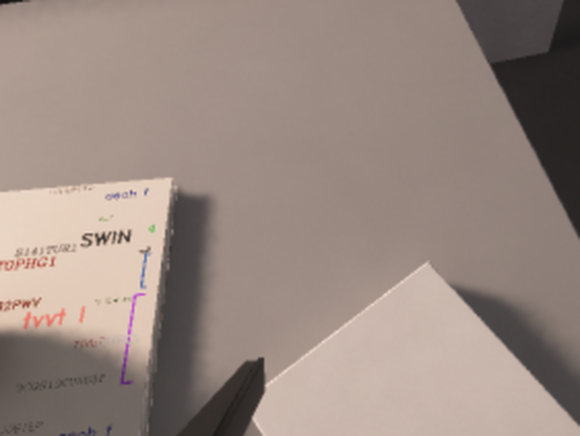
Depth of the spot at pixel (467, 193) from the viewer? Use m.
0.317 metres
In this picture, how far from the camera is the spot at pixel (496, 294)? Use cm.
28.5 centimetres
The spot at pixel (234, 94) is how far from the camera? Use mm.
379 millimetres
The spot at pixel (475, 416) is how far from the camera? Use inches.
9.5 inches
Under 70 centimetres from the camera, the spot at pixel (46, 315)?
yes
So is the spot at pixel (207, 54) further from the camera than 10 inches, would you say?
yes
